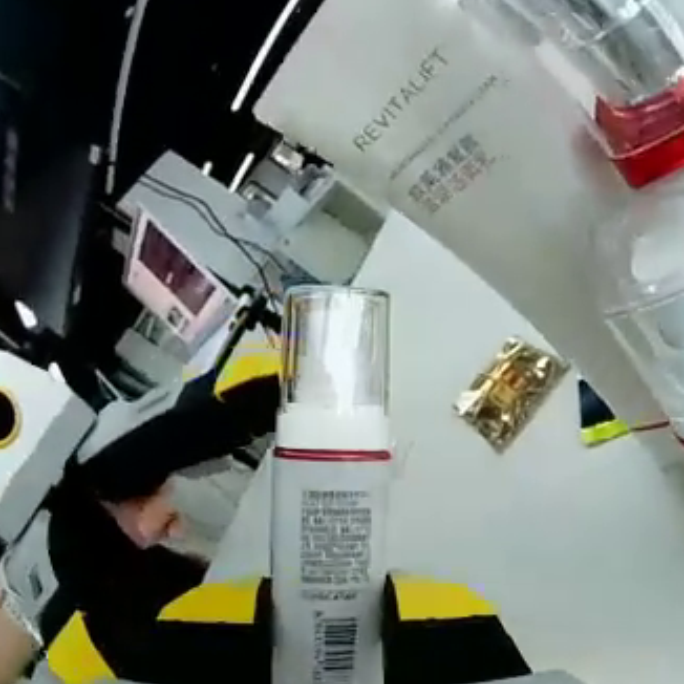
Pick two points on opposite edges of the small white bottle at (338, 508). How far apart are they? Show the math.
Physical size ≈ 2.6 cm
Endpoints: (274, 506), (385, 510)
Apparent size = √((385 − 274)² + (510 − 506)²) = 111 px
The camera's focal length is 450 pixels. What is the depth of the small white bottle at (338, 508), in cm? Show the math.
Distance from the camera = focal length × physical size ÷ apparent size = 450 × 2.6 ÷ 111 = 10.5 cm
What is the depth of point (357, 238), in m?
3.708
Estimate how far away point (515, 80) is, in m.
0.068
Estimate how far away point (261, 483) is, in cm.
55.2
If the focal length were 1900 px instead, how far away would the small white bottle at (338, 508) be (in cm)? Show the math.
Distance from the camera = focal length × physical size ÷ apparent size = 1900 × 2.6 ÷ 111 = 44.5 cm
